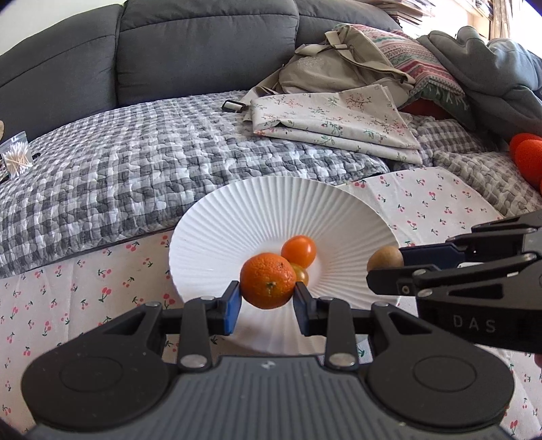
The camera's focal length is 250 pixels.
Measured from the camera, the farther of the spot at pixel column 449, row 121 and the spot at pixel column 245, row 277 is the spot at pixel column 449, row 121.
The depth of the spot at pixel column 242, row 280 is 15 centimetres.
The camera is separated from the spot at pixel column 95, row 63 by 51 centimetres.
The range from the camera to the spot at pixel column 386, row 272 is 14 centimetres.
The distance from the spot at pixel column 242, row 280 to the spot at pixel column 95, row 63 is 82 centimetres.
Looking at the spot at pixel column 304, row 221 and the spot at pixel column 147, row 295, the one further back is the spot at pixel column 304, row 221.
